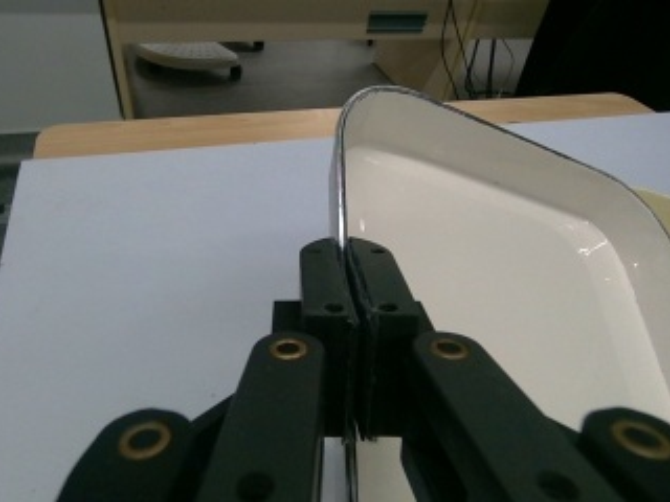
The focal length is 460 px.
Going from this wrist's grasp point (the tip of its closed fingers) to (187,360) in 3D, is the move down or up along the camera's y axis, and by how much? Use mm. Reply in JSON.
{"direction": "down", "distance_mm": 57}

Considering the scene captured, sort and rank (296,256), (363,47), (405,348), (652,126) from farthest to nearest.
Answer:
(363,47) → (652,126) → (296,256) → (405,348)

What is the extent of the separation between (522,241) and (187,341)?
7.50 inches

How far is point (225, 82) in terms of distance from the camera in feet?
5.901

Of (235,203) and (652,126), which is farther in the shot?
(652,126)

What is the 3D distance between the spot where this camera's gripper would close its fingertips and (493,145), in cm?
13.2

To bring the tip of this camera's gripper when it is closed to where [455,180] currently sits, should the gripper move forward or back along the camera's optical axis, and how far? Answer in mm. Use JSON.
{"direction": "forward", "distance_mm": 102}

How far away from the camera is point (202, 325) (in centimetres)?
27.7

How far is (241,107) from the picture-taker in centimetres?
167.1

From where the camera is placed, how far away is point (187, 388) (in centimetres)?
24.5

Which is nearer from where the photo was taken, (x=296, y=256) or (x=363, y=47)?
(x=296, y=256)

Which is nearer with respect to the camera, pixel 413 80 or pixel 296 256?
pixel 296 256

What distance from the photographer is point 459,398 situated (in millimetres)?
62

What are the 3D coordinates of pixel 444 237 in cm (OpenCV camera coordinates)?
(4.6, -0.6, 19.6)

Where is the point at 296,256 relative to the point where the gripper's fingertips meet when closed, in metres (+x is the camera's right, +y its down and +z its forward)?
(-0.029, -0.004, 0.220)

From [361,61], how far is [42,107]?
139.2cm

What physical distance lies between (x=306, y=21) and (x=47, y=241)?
1.316 m

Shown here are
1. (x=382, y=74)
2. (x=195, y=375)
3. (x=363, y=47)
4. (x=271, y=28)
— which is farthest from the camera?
(x=363, y=47)

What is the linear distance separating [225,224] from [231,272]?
0.051m

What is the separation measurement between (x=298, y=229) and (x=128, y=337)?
15.0 centimetres

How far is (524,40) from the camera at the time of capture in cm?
177.9

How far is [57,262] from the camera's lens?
0.293 m

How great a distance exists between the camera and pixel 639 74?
1.261 meters

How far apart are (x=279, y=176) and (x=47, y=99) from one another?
3.905 ft

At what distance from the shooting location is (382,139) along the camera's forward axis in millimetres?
203

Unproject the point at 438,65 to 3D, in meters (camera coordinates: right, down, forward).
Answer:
(0.381, -0.690, 1.726)

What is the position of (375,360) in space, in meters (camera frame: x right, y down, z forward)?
(0.007, 0.019, 0.079)
